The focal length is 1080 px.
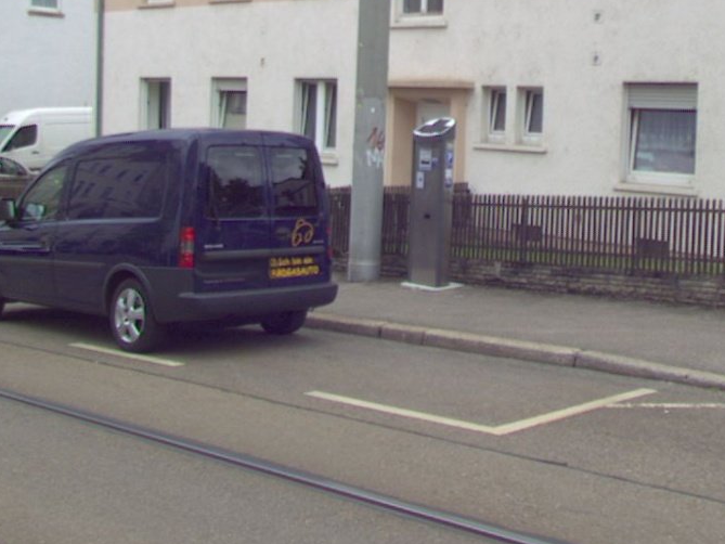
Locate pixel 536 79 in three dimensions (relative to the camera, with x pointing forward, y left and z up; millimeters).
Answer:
(15475, -2555, 2725)

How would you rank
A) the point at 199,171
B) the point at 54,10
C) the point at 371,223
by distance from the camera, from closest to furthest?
the point at 199,171, the point at 371,223, the point at 54,10

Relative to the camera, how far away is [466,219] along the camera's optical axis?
11.5 meters

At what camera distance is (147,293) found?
857 centimetres

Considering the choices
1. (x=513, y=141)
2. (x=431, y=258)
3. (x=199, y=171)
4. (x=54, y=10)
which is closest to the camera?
(x=199, y=171)

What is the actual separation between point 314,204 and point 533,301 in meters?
2.54

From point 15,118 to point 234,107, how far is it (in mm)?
16342

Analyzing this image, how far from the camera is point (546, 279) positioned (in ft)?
35.5

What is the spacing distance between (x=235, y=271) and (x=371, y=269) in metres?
3.51

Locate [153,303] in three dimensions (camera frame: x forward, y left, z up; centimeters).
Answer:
(849, 157, -22)

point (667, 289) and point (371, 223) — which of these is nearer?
point (667, 289)

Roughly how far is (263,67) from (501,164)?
19.6 feet

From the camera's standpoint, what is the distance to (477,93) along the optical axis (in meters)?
16.4

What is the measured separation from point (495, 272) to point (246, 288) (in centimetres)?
354

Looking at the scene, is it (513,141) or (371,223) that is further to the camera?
(513,141)

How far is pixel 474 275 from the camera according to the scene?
37.8 feet

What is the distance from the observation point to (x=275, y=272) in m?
8.82

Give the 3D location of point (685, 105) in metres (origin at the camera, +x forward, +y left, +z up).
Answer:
(13.92, -4.29, 2.13)

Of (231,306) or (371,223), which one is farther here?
(371,223)

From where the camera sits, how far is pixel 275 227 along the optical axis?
877 cm

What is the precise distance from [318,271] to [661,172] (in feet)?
23.4

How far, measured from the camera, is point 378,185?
12.0 m

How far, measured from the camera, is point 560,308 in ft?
32.8
